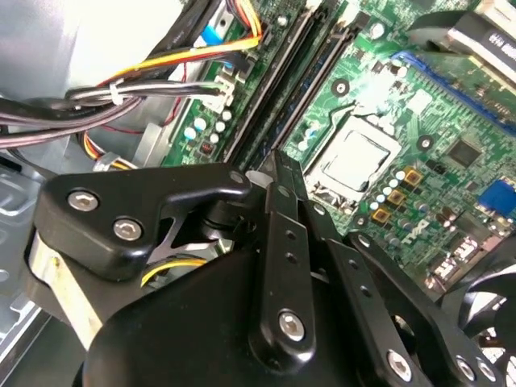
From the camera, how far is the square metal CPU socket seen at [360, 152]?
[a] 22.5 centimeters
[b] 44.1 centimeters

[a] 22.5 centimeters

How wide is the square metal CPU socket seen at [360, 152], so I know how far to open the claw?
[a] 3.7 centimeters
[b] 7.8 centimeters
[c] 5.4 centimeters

[c] 5.4 centimeters

